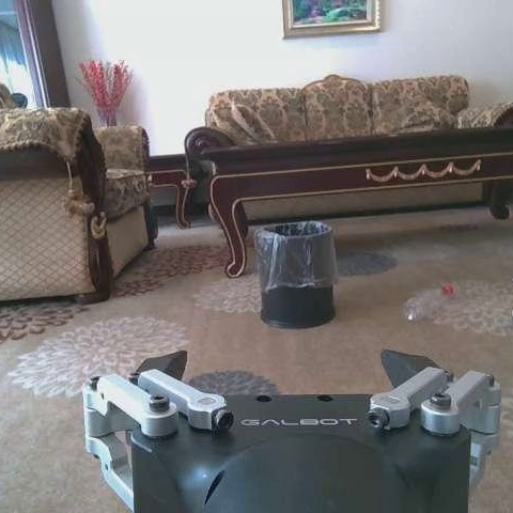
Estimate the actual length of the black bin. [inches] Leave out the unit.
12

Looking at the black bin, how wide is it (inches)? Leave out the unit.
8

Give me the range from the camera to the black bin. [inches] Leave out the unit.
44

